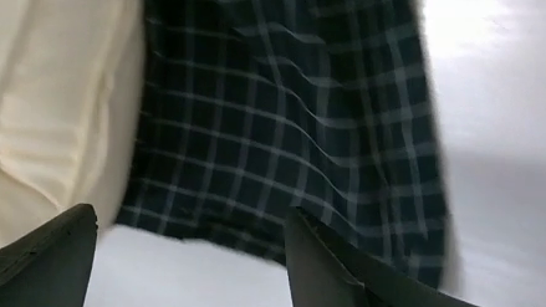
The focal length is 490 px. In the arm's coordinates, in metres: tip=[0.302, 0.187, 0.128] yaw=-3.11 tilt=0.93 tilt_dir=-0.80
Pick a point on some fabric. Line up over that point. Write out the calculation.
Fabric: at (286, 91)
Spot straight below the gripper: (338, 162)
Gap right in the picture ≈ -0.030 m
Gap up in the picture ≈ 0.029 m
Picture right, in the arm's axes = (cos(yaw), sin(yaw)) = (cos(-3.11), sin(-3.11)) = (-1.000, -0.032)
Picture up, in the arm's axes = (-sin(yaw), cos(yaw)) = (0.032, -1.000)
Move = gap right * picture right + gap up * picture up = -0.030 * (-1.000, -0.032) + 0.029 * (0.032, -1.000) = (0.031, -0.028) m
Goal = tip + move = (0.302, 0.187) + (0.031, -0.028) = (0.333, 0.159) m
Distance to move = sqrt(0.031^2 + (-0.028)^2) = 0.042 m
Already lined up (within 0.02 m)? 0.042 >= 0.02, so no
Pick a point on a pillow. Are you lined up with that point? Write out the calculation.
Pillow: at (18, 39)
Spot straight below the gripper: (338, 162)
Gap right in the picture ≈ -0.093 m
Gap up in the picture ≈ 0.053 m
Picture right, in the arm's axes = (cos(yaw), sin(yaw)) = (cos(-3.11), sin(-3.11)) = (-1.000, -0.032)
Picture up, in the arm's axes = (-sin(yaw), cos(yaw)) = (0.032, -1.000)
Move = gap right * picture right + gap up * picture up = -0.093 * (-1.000, -0.032) + 0.053 * (0.032, -1.000) = (0.095, -0.050) m
Goal = tip + move = (0.302, 0.187) + (0.095, -0.050) = (0.397, 0.137) m
Distance to move = sqrt(0.095^2 + (-0.050)^2) = 0.107 m
Lined up (within 0.02 m)? 0.107 >= 0.02, so no
